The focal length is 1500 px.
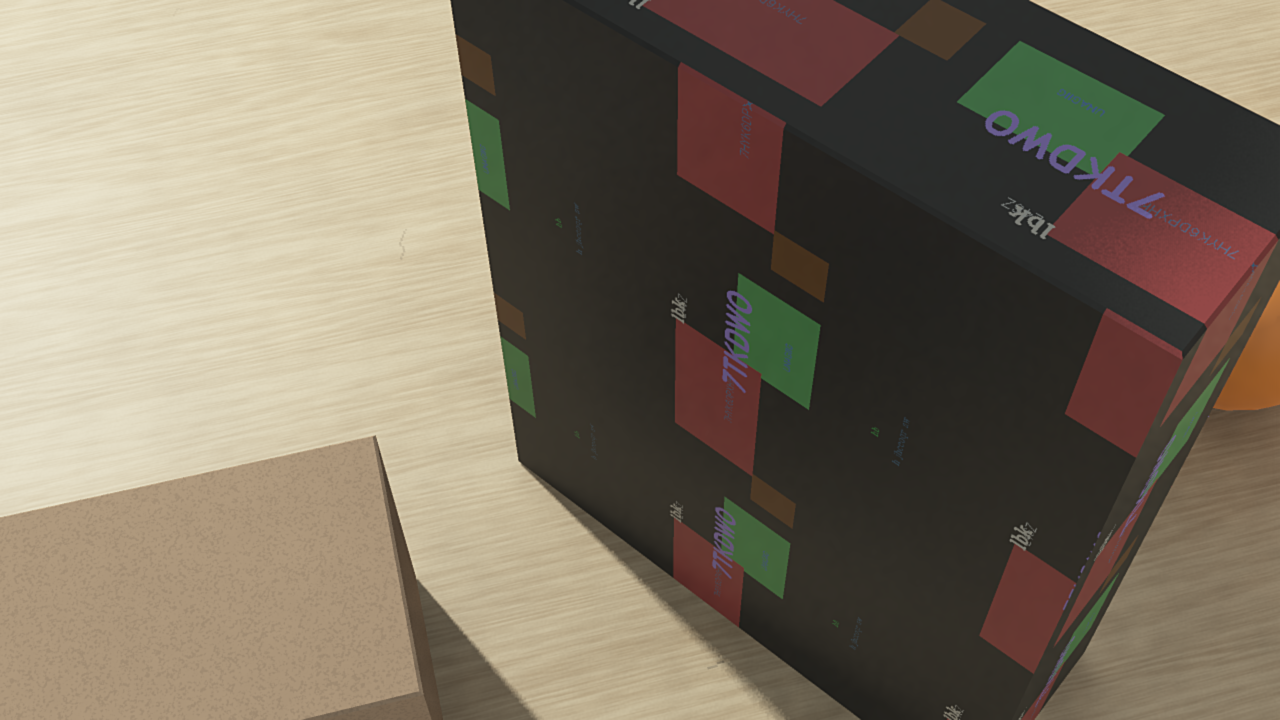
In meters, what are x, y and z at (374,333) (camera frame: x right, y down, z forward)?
(-0.089, -0.009, 0.501)

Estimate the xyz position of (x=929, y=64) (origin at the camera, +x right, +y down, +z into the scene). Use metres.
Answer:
(0.054, -0.055, 0.279)

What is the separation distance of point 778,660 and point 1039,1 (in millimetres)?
304

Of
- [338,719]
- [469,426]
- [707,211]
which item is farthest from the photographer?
[469,426]

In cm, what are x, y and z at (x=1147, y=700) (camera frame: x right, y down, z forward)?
(14.2, 9.6, 42.1)

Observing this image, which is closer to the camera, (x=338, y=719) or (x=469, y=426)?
(x=338, y=719)

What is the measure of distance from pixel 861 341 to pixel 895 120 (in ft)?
0.157

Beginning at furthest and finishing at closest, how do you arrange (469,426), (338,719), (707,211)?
(469,426), (338,719), (707,211)

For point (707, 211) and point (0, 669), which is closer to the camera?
point (707, 211)

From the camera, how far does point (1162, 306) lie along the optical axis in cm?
24.5

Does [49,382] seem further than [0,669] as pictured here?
Yes

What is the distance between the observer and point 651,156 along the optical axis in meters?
0.306

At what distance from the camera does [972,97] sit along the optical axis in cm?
27.4

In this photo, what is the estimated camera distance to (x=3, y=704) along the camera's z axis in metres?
0.342

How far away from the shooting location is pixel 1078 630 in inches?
14.55

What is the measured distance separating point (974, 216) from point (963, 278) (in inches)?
0.48

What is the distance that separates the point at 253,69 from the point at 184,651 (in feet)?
0.961

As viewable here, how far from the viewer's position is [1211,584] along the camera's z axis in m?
0.442

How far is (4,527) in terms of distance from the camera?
1.212 feet

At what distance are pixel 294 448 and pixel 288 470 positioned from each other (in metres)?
0.099

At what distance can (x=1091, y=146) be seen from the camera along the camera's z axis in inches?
10.48

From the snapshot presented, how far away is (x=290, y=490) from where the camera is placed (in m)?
0.374

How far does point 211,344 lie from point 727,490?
20.6cm
